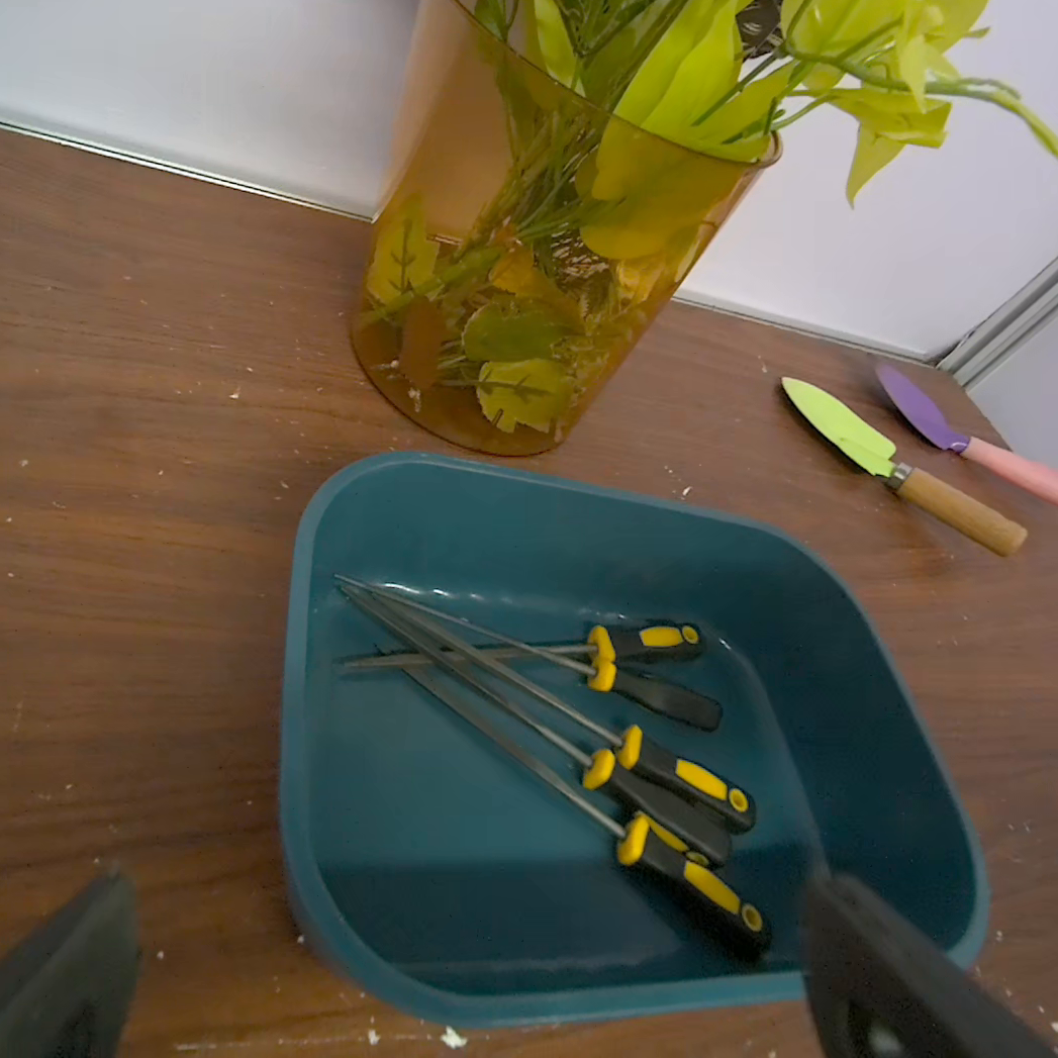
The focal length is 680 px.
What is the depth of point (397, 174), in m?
0.33
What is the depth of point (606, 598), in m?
0.32
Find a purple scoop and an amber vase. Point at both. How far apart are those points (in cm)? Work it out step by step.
Purple scoop: pixel (921, 411), depth ≈ 59.3 cm
Amber vase: pixel (551, 217), depth ≈ 28.6 cm
Difference across the image ≈ 36.5 cm
Depth difference = 59.3 − 28.6 = 30.7 cm
Straight-line distance = √(difference across the image² + depth difference²) = √(36.5² + 30.7²) = 47.7 cm
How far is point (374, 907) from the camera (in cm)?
22.0
